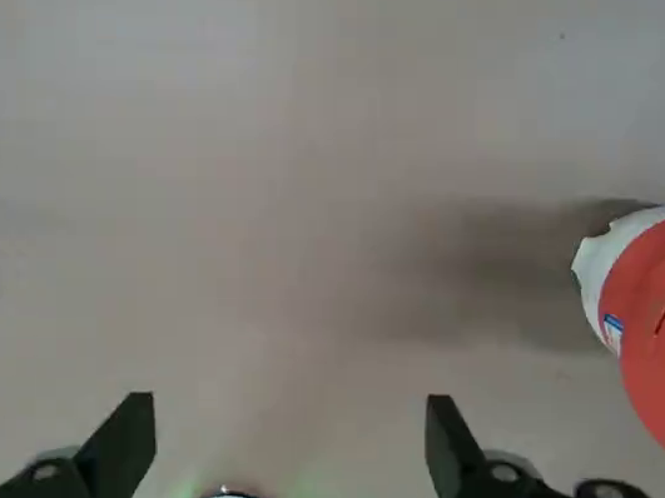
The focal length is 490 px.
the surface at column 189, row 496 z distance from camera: 0.696 metres
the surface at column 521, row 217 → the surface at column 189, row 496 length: 0.594 metres
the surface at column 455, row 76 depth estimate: 0.511 metres
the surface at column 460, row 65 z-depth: 0.507 metres
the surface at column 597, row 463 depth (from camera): 0.654 metres
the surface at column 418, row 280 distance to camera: 0.583 metres
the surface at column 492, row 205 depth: 0.552 metres
